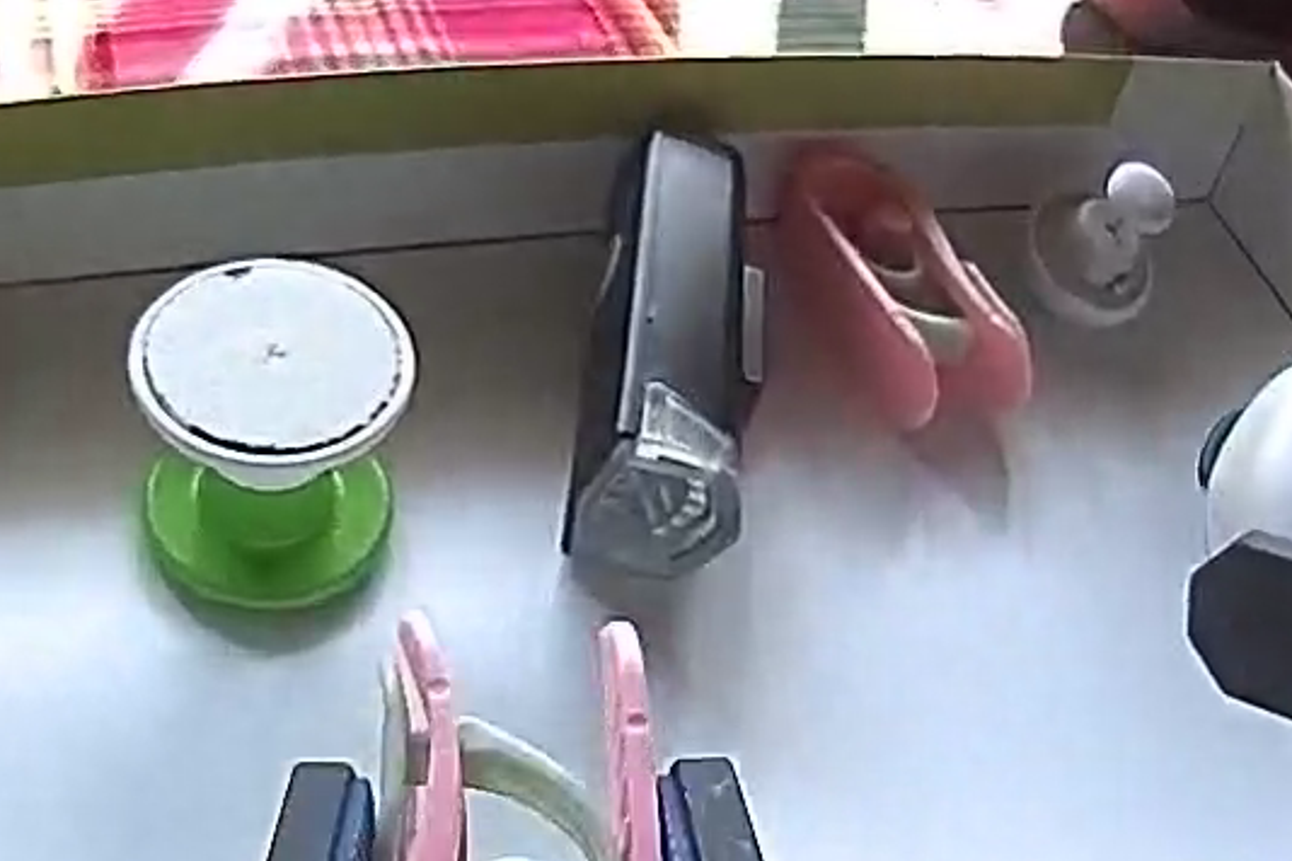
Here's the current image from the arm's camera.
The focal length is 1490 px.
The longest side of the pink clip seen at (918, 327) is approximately 5.0 cm.
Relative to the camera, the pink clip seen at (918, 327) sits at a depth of 21.9 cm.
